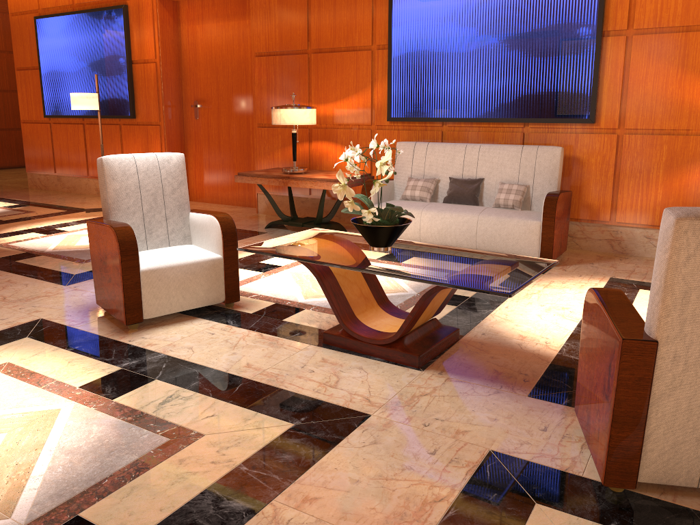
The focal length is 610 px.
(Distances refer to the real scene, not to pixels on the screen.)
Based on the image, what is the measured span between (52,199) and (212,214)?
5.90m

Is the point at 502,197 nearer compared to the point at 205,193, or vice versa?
the point at 502,197

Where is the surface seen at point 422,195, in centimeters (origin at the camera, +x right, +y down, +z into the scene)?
(67, -40, 563)

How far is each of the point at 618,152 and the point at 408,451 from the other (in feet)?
12.8

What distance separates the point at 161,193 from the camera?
387cm

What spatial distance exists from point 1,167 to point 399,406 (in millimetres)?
13077

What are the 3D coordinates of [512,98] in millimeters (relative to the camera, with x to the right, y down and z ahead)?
(1473, -1265, 5495)

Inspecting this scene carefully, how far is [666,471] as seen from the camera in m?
1.93

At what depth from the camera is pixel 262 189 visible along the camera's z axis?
6302mm

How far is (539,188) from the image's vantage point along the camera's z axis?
5.24 meters

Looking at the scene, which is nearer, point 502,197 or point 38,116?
point 502,197

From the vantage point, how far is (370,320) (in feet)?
10.8

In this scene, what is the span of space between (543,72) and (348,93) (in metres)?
2.05

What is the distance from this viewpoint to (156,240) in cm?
385

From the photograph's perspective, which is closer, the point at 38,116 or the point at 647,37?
the point at 647,37

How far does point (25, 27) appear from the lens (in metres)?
9.10

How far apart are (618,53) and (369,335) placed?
3502 millimetres

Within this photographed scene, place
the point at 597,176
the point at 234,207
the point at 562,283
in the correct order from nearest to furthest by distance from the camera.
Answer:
the point at 562,283 < the point at 597,176 < the point at 234,207

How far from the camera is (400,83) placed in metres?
6.04

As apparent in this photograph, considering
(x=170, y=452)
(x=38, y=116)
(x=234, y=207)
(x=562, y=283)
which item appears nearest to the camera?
(x=170, y=452)

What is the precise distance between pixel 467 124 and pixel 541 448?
4.04 meters

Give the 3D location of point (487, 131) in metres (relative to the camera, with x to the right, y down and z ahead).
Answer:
(1.30, -1.01, 5.75)

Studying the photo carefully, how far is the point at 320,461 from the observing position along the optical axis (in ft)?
7.12
